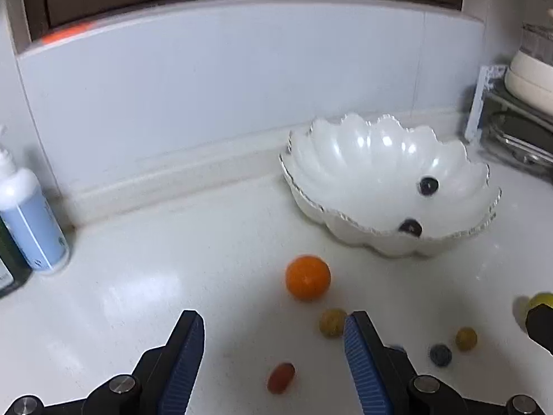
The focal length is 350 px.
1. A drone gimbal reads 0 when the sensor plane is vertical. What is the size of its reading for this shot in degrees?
38°
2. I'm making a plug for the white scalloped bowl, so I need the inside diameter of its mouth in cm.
26.5 cm
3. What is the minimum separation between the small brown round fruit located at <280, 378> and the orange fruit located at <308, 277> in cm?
7.1 cm
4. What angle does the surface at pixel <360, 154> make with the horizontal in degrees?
45°
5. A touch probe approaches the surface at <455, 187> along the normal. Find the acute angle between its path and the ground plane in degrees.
49°
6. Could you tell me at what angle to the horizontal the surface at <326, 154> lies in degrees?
50°
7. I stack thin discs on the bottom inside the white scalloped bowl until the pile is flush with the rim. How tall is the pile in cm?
6.0 cm
